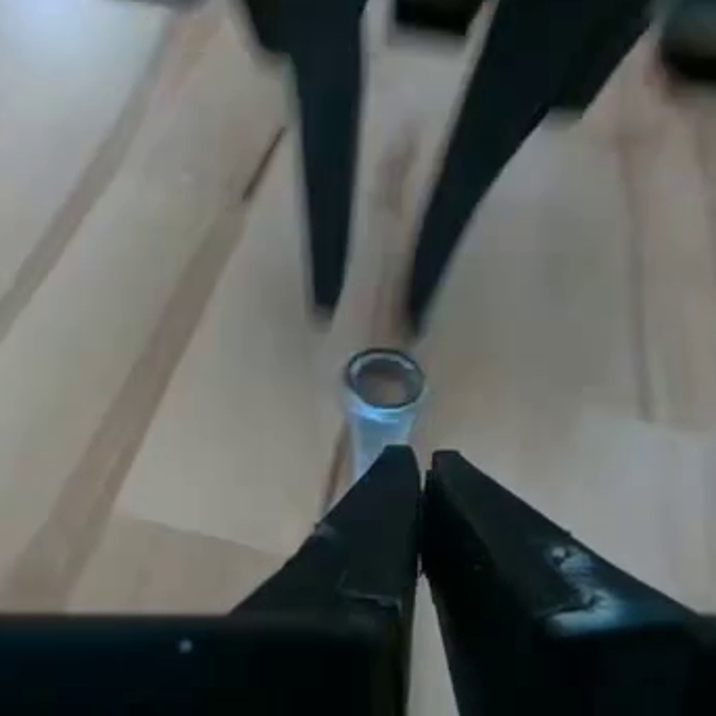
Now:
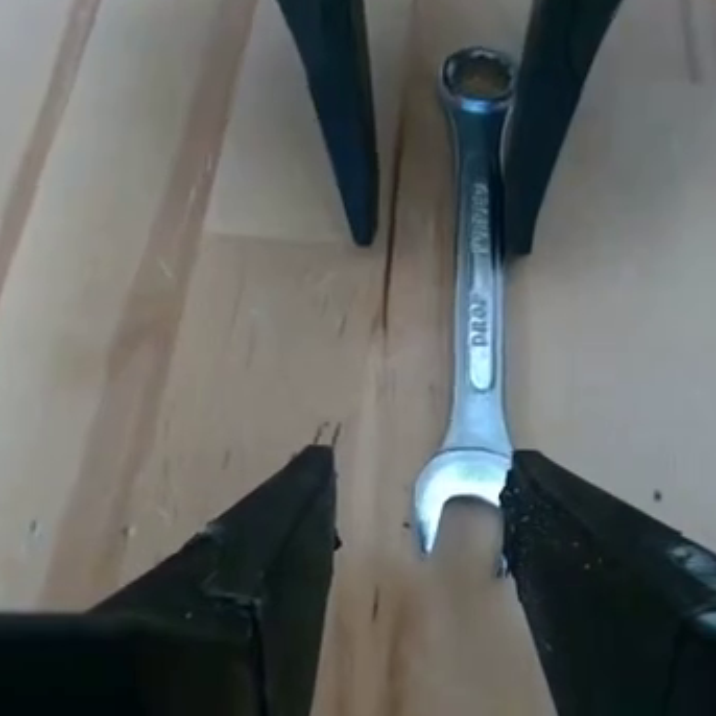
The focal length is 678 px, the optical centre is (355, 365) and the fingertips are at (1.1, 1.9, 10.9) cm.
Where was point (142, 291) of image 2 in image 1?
[33, 560]
